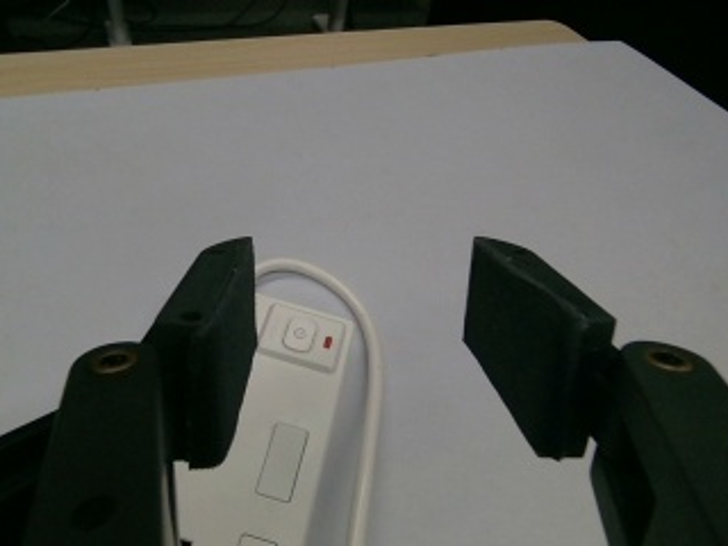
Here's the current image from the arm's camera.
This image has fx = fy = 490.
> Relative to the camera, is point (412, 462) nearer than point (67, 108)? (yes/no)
Yes
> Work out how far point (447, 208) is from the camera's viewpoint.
About 34.9 centimetres
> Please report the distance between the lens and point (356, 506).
About 19.7 centimetres
